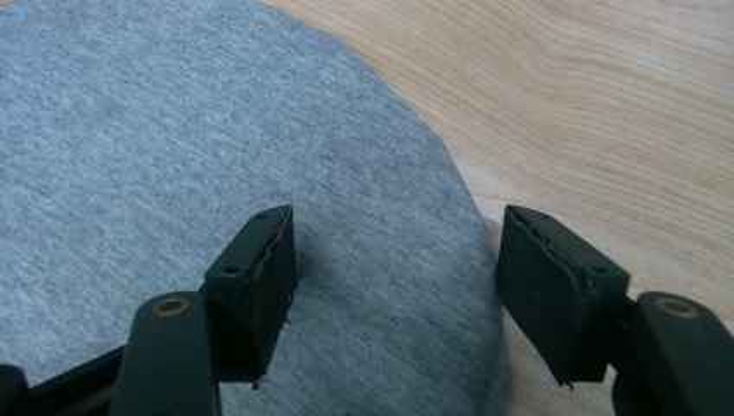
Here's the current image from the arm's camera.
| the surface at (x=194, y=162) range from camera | 11.4 cm |
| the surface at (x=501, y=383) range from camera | 9.9 cm |
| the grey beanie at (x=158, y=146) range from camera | 11.5 cm |
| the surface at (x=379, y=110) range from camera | 11.3 cm |
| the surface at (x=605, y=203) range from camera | 11.2 cm |
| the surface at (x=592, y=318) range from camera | 6.4 cm |
